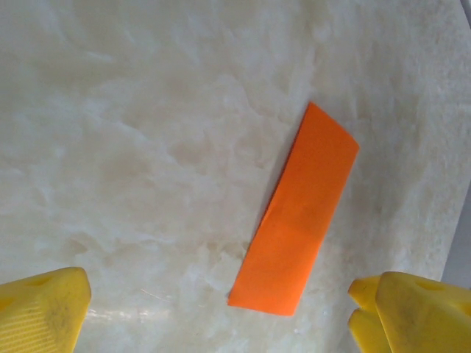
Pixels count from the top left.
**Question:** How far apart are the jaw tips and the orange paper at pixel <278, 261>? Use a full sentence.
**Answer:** The orange paper at pixel <278, 261> is located 19.5 centimeters from the end effector's fingertips.

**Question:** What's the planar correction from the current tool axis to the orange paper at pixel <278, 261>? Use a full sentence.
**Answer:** The gripper should go 4.4 centimeters to the right and 12.1 centimeters down.

